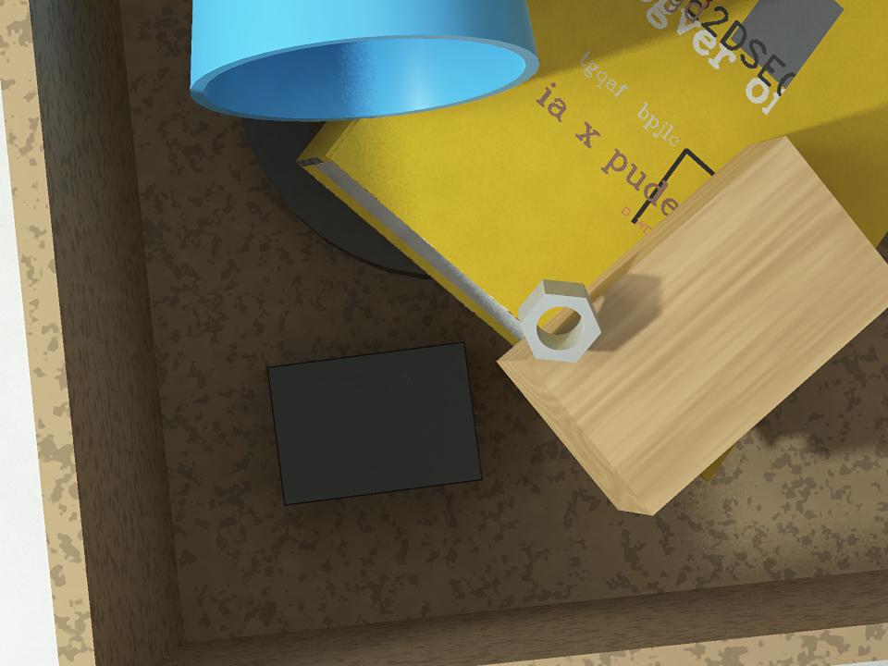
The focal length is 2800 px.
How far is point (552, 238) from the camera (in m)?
0.662
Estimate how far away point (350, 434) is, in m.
0.704
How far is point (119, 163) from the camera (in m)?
0.701
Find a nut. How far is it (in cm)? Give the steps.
Position in the image: (562, 342)
Endpoints: (542, 282), (576, 361)
Span in the image = √((576 − 542)² + (361 − 282)²) = 86 px
Real span ≈ 2.0 cm
Depth = focal length × real span / span in the image = 2800 × 2.0 / 86 = 65.1 cm
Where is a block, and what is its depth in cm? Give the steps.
Position in the image: (707, 326)
Endpoints: (566, 445), (842, 207)
Span in the image = √((842 − 566)² + (445 − 207)²) = 364 px
Real span ≈ 8.5 cm
Depth = focal length × real span / span in the image = 2800 × 8.5 / 364 = 65.4 cm
